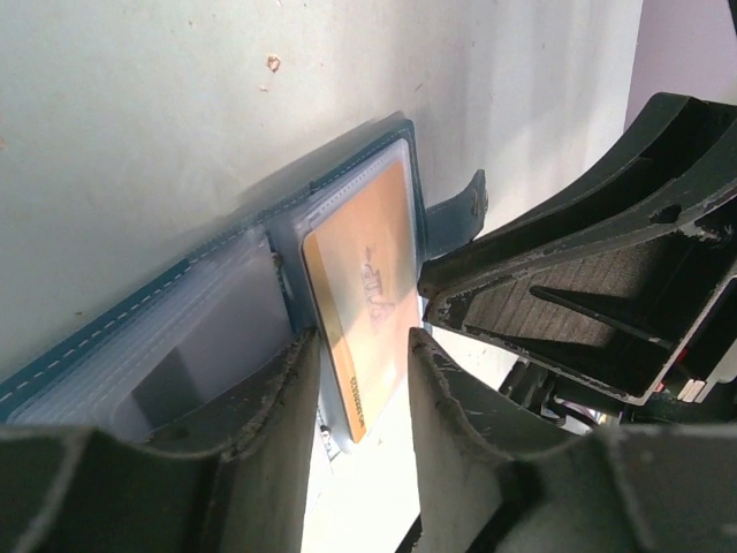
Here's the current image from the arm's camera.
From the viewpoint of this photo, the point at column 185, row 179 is 111 mm away.
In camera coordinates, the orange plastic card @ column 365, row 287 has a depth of 160 mm.
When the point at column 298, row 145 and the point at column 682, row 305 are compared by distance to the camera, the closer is the point at column 298, row 145.
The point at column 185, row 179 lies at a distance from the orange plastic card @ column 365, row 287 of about 68 mm.
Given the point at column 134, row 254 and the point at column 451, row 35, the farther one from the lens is the point at column 451, row 35.
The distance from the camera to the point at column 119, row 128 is 96 mm.
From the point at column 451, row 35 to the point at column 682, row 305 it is 131 mm.
